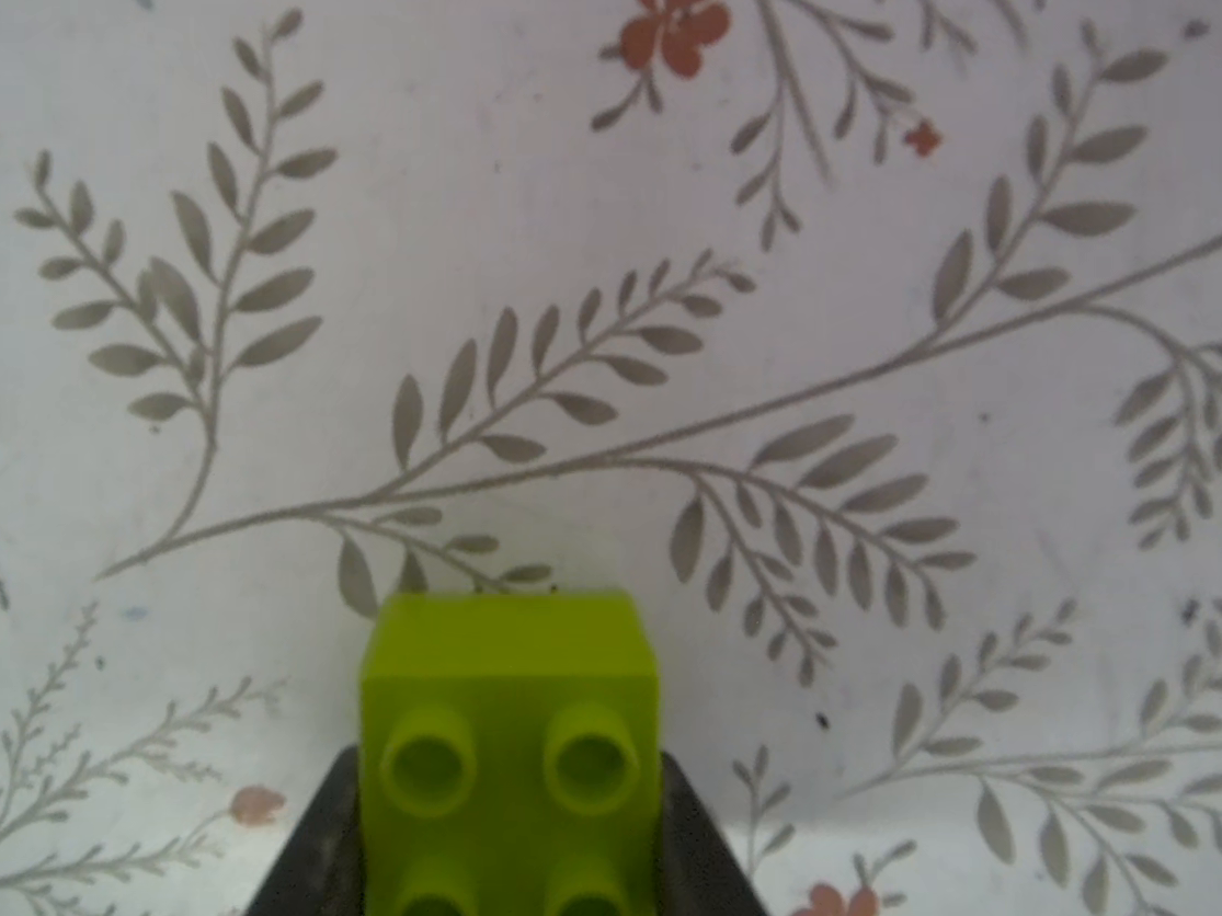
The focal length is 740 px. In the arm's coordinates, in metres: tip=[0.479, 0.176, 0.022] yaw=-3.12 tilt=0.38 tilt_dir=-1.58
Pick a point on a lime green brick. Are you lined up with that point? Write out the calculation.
Lime green brick: pixel (513, 829)
Where the gripper would land: (513, 797)
Offset right in the picture: about 0.000 m
Offset up in the picture: about 0.009 m (measured in the arm's xy plane; from this camera angle, the point appears below the landing spot)
Picture right, in the arm's axes = (cos(yaw), sin(yaw)) = (cos(-3.12), sin(-3.12)) = (-1.000, -0.022)
Picture up, in the arm's axes = (-sin(yaw), cos(yaw)) = (0.022, -1.000)
Move = offset right * picture right + offset up * picture up = 0.000 * (-1.000, -0.022) + 0.009 * (0.022, -1.000) = (0.000, -0.009) m
New position = tip + move = (0.479, 0.176) + (0.000, -0.009) = (0.479, 0.167) m
Length of the move = sqrt(0.000^2 + (-0.009)^2) = 0.009 m
Lined up (within 0.02 m)? 0.009 < 0.02, so yes
